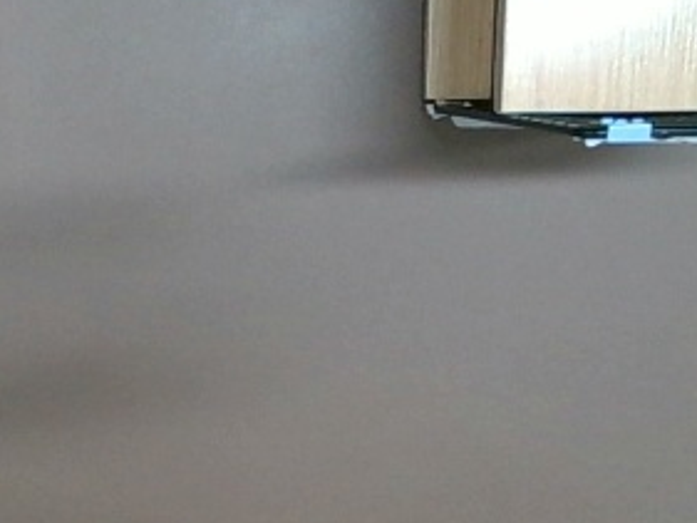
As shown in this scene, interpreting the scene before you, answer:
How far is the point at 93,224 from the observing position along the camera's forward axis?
57.9cm

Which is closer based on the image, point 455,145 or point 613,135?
point 613,135

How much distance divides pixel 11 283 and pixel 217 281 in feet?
0.425

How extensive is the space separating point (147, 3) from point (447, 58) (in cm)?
17.9

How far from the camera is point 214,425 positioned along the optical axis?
24.19 inches

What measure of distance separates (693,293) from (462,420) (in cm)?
16.6

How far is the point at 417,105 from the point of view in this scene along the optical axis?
596mm

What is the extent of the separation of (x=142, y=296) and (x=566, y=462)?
11.82 inches

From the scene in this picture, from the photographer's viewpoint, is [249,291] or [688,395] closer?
[249,291]

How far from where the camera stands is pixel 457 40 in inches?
22.45

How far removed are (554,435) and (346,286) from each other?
0.172 metres

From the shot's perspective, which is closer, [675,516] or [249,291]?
[249,291]

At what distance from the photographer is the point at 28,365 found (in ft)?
1.933

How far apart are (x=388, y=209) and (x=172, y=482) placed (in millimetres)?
226

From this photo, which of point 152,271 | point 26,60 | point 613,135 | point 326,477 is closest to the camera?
point 613,135

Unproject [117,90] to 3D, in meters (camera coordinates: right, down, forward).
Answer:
(-0.139, -0.103, 0.566)

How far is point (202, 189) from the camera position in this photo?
1.920ft

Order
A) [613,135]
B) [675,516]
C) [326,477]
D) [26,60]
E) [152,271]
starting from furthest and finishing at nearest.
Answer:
[675,516] → [326,477] → [152,271] → [26,60] → [613,135]

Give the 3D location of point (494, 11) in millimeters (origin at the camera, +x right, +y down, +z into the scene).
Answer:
(64, -113, 448)

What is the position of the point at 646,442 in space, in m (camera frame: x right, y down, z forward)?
(0.193, 0.120, 0.661)

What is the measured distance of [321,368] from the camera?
61.8 centimetres

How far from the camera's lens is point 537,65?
0.439m

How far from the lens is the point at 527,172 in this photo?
61.4 cm
